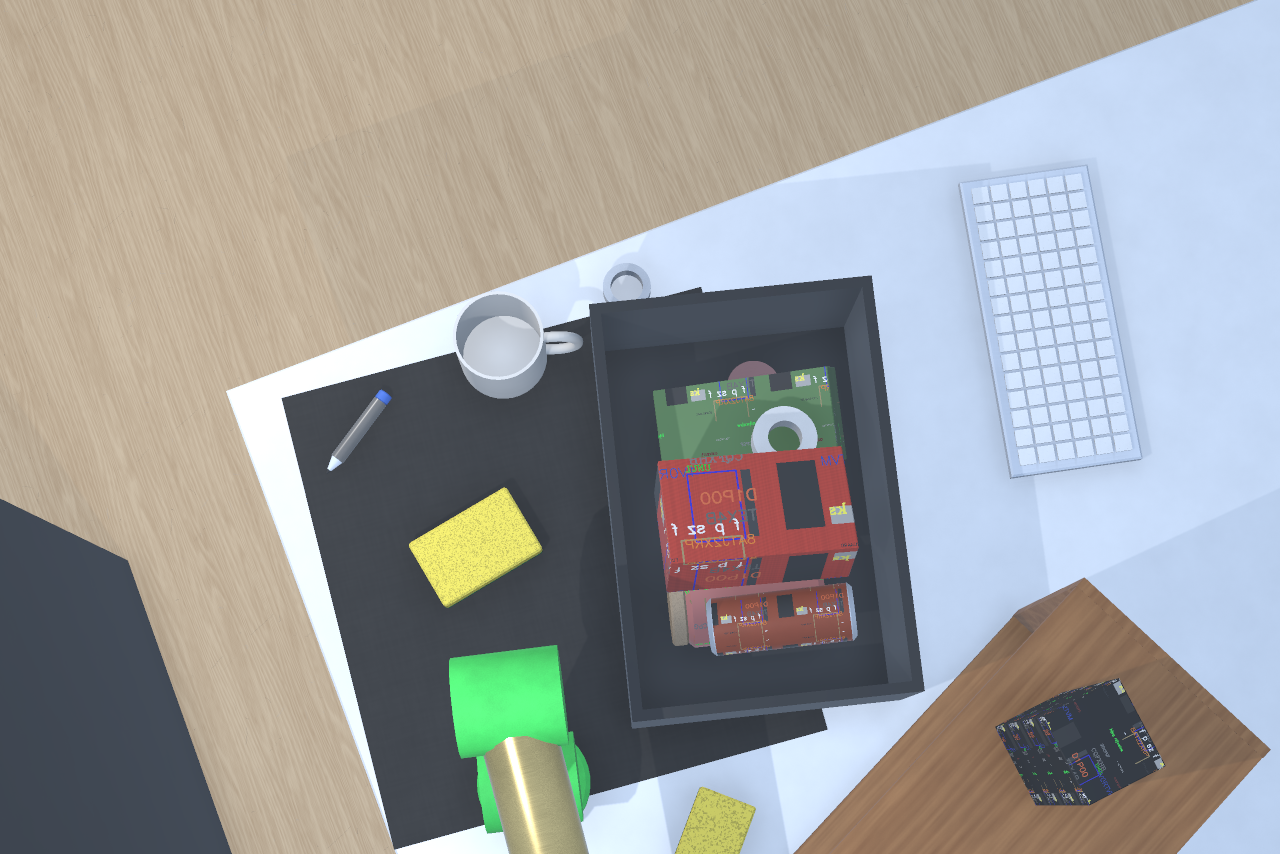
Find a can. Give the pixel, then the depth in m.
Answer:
(781, 619), 1.939 m

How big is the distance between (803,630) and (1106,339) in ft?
1.468

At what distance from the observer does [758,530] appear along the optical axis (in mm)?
1887

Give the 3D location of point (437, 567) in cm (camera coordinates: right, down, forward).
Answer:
(-19.4, 13.5, 205.6)

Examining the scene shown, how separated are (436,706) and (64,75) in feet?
4.163

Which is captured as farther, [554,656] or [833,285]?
[833,285]

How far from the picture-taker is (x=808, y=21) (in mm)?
2925

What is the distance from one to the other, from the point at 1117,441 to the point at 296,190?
126.1 cm

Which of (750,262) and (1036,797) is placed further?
(750,262)

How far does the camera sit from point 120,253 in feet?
9.391

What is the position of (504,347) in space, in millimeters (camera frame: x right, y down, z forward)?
(-134, -78, 2116)

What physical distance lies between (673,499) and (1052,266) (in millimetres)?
494

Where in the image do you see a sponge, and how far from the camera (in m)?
[475,547], 2.060 m

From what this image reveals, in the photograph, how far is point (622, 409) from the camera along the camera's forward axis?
2.108 metres

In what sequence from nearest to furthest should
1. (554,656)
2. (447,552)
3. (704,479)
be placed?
(554,656) < (704,479) < (447,552)

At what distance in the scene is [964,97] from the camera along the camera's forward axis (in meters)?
2.908

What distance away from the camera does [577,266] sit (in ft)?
7.008

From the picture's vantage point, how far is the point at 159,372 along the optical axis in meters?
2.835

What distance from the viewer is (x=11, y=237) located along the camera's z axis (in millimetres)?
2865
